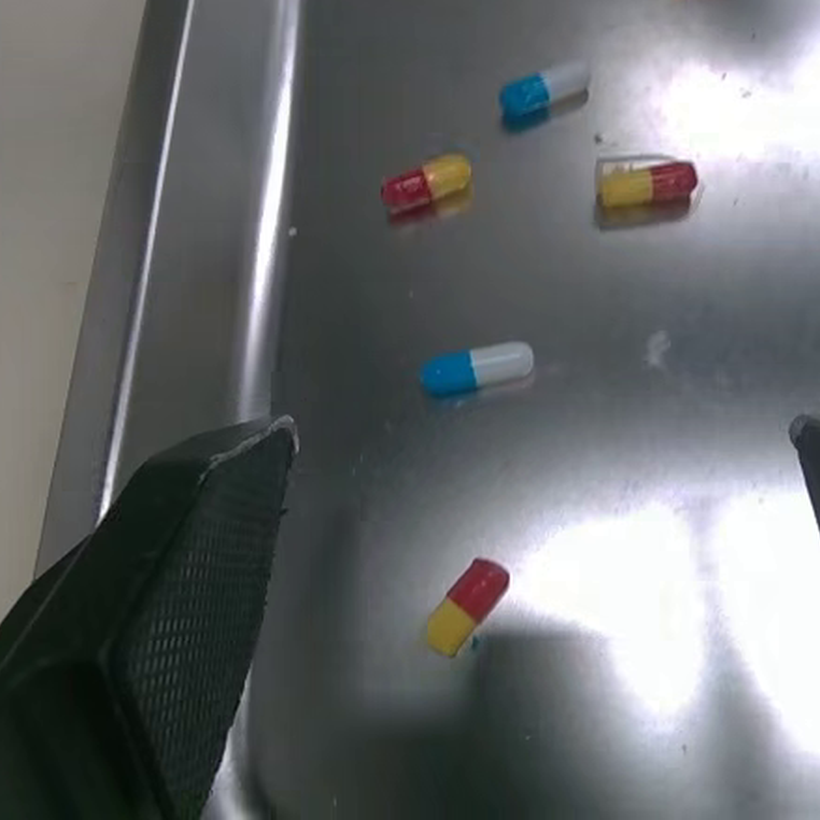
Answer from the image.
I'd like the real length of the red-yellow capsule, please. Give it in cm. -> 1.8 cm
Tell me how far into the scene the red-yellow capsule sits, measured from the camera. Give it in cm. -> 12.8 cm
